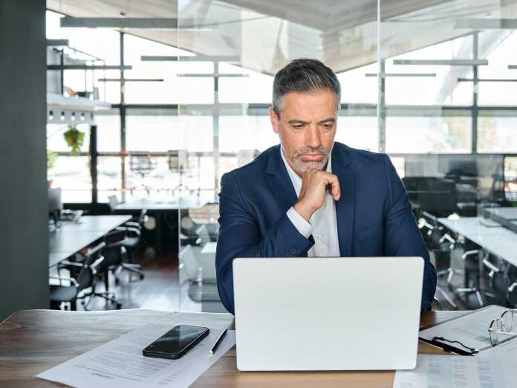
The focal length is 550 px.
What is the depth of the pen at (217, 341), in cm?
133.0
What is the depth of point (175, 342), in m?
1.31
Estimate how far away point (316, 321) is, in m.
1.11
